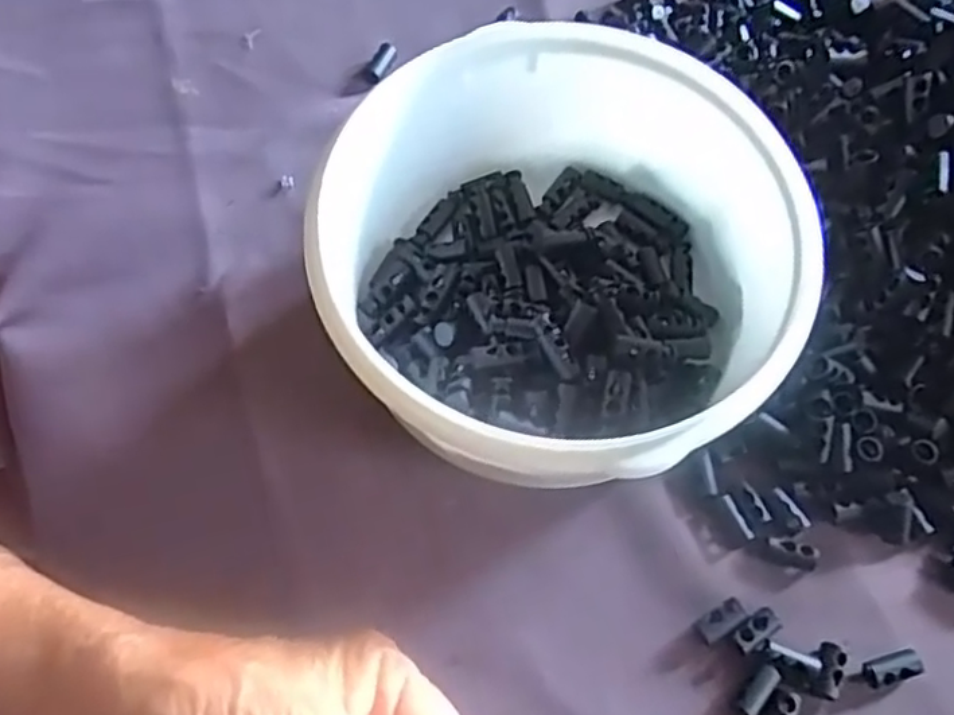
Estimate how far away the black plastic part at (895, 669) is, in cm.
28.6
